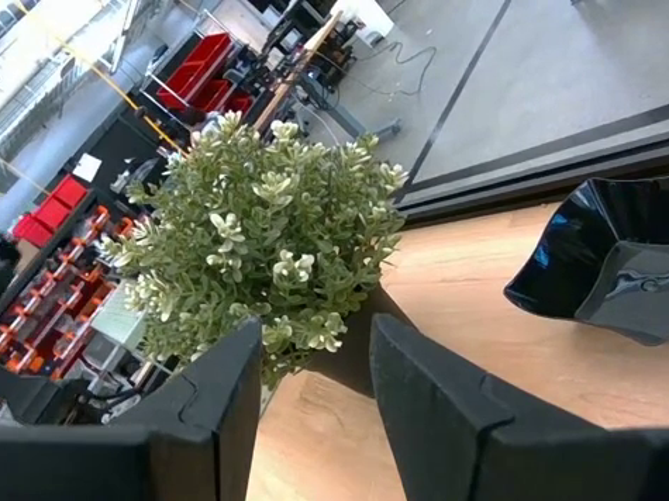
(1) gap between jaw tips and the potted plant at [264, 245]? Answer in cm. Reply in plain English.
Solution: I'd put it at 14.0cm.
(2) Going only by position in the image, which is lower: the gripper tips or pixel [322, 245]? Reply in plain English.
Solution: The gripper tips are lower in the image.
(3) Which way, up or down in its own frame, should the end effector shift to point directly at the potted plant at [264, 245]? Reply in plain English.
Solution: It's down.
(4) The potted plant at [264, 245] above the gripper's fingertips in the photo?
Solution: Yes.
